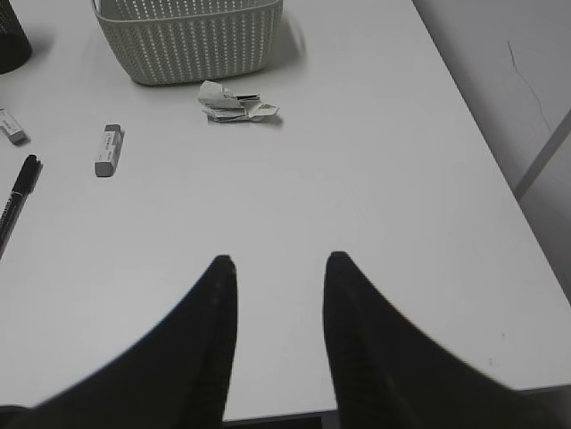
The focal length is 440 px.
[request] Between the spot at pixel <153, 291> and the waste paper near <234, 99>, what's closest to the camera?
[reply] Closer: the spot at pixel <153, 291>
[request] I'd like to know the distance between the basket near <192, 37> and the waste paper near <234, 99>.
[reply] Best guess: 7.9 cm.
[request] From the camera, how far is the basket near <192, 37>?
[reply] The depth is 47.2 cm.
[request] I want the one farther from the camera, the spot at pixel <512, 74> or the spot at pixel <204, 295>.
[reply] I think the spot at pixel <512, 74>.
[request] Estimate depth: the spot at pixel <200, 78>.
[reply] Close to 52.3 cm.
